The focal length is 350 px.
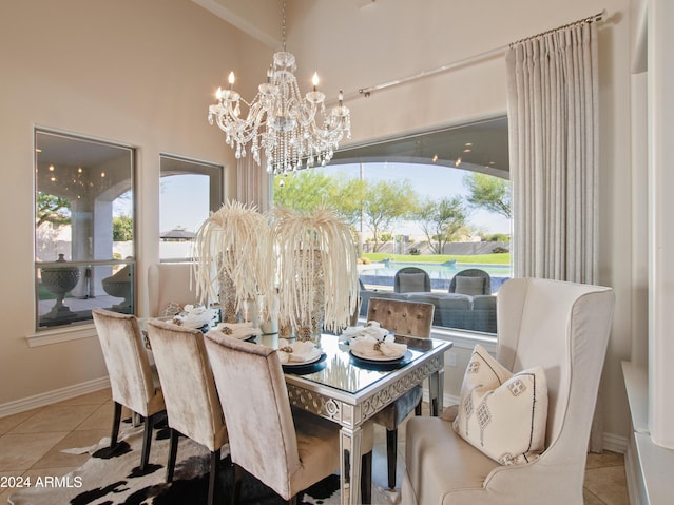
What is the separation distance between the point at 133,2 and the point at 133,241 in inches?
98.6

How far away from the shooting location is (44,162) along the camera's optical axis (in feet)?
10.4

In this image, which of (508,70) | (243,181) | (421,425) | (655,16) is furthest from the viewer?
(243,181)

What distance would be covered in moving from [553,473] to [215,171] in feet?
15.1

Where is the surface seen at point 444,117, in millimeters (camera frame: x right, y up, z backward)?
(960, 1204, -3130)

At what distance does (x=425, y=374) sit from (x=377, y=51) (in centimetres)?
315

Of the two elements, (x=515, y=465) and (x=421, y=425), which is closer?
(x=515, y=465)

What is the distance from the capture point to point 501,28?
9.21ft

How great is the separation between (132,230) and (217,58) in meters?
2.43

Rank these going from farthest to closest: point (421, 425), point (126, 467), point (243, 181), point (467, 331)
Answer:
point (243, 181) → point (467, 331) → point (126, 467) → point (421, 425)

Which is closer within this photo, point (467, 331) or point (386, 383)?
point (386, 383)

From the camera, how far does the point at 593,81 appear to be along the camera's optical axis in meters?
2.32

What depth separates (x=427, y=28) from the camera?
319 centimetres

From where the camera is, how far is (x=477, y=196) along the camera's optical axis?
3107 mm

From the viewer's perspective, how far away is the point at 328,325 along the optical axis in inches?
80.7

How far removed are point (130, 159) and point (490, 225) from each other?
3712 mm

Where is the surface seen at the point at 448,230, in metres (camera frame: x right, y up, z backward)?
(1.05, 0.21, -3.28)

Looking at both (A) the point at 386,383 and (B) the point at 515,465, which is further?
(A) the point at 386,383

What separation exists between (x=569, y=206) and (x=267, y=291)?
2.08 m

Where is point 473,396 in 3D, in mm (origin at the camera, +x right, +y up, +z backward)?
(601, -638, -1550)

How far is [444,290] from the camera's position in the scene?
3.33 meters

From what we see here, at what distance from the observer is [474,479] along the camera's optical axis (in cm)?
130

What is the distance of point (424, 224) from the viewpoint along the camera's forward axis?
135 inches
